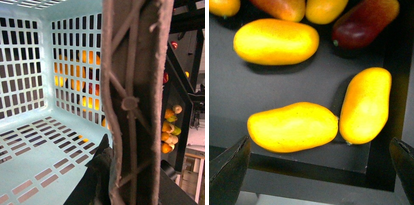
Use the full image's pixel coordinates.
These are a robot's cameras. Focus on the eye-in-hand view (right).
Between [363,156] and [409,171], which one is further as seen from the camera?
[363,156]

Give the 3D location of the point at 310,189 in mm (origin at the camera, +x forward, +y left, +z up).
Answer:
(187, 1, -97)

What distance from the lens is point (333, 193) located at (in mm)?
191

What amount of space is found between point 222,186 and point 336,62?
0.792 feet

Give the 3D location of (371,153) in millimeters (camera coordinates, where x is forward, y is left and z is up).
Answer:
(258, -91, -77)

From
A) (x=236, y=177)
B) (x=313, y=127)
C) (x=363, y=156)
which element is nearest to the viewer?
(x=236, y=177)

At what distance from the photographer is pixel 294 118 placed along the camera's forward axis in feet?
0.68

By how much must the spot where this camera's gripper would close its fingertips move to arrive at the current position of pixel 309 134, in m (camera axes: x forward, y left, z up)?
(0.106, 0.008, -0.015)

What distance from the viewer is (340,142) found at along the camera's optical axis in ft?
0.86

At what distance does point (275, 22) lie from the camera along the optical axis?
0.725ft

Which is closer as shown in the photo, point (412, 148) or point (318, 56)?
point (412, 148)

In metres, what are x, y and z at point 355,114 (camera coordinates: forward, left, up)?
(0.221, -0.057, -0.016)

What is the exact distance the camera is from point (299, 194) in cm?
18.4

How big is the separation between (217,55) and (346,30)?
0.19 meters

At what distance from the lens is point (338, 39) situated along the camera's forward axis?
0.808 feet

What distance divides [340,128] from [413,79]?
112 mm

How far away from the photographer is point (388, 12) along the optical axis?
24.4 cm

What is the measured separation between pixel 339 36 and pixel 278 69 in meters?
0.10

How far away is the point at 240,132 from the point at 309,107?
108 millimetres

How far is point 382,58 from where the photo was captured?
0.29 m

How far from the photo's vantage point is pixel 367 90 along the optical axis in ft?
0.74

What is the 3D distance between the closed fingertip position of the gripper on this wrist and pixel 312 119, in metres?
0.11

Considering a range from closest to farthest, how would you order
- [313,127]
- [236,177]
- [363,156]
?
1. [236,177]
2. [313,127]
3. [363,156]

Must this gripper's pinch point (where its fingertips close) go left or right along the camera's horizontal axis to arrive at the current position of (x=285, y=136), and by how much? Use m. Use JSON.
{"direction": "left", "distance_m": 0.035}

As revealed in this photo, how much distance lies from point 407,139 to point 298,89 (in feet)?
0.53

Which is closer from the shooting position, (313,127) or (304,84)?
(313,127)

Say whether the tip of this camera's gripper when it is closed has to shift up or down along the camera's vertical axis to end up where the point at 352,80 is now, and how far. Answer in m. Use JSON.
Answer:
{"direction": "up", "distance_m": 0.056}
